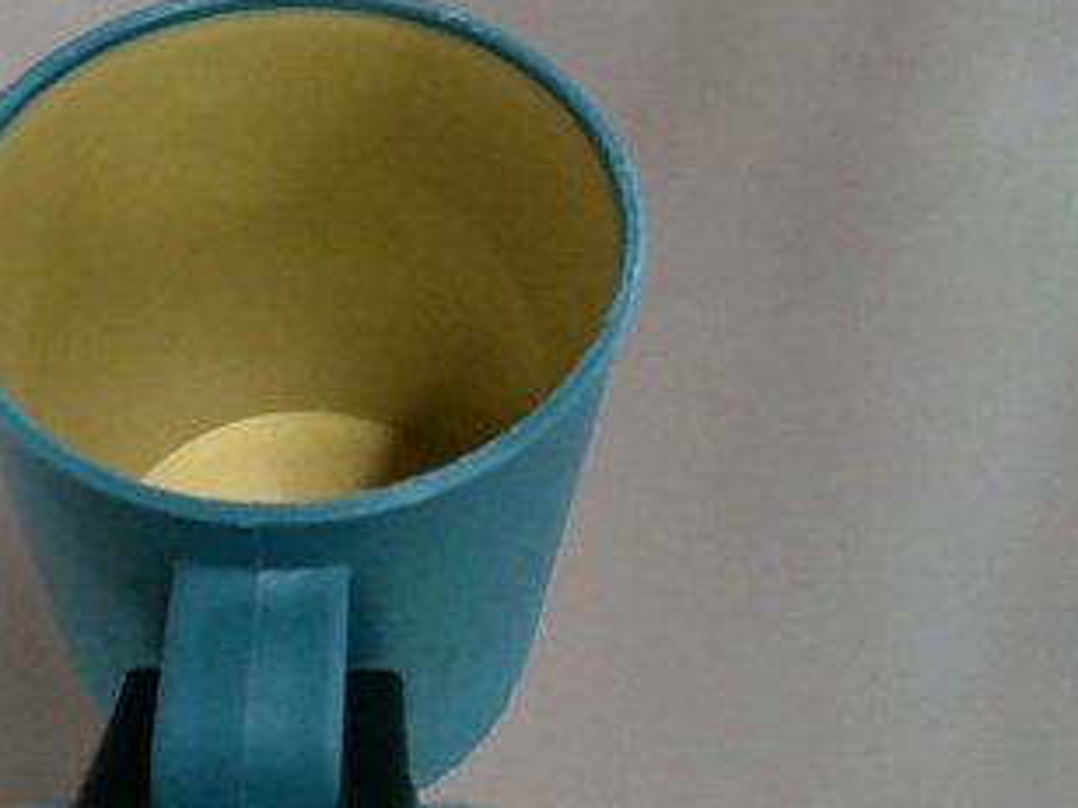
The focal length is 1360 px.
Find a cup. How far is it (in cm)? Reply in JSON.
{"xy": [288, 253], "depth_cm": 20.2}
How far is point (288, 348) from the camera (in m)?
0.216
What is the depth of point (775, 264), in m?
0.527
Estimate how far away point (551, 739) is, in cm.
39.5
